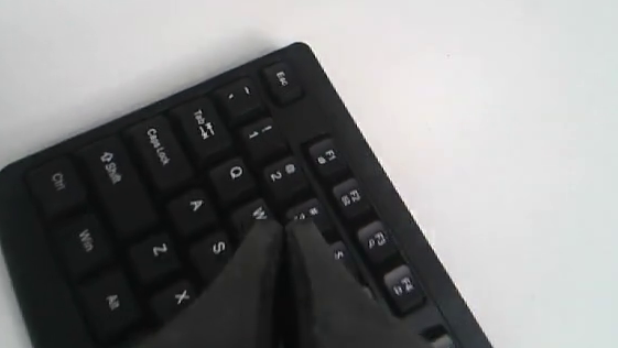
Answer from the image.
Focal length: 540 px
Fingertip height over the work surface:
3.9 in
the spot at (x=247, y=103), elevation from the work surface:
0.8 in
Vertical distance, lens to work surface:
8.7 in
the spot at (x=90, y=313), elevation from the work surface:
0.7 in
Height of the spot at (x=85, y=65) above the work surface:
0.0 in
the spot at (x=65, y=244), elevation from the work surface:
0.7 in
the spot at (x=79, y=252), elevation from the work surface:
0.7 in
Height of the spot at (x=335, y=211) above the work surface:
0.8 in
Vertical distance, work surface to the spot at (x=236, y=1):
0.0 in
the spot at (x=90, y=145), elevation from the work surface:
0.7 in
